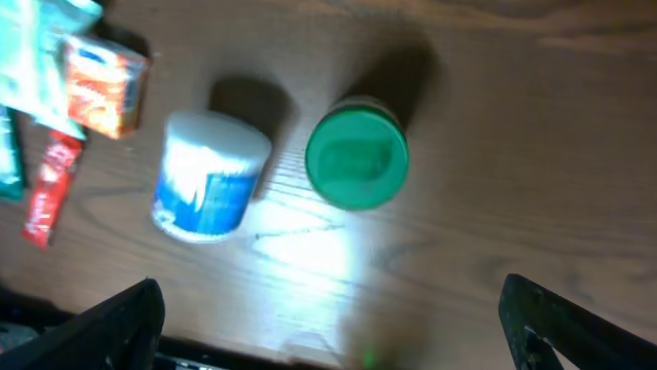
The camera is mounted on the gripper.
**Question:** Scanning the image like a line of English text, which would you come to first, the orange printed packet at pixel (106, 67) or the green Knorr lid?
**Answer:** The orange printed packet

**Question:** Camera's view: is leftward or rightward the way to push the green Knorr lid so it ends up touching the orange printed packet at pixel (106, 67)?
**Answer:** Leftward

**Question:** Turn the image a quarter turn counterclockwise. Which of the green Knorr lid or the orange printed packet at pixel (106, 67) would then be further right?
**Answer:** The green Knorr lid

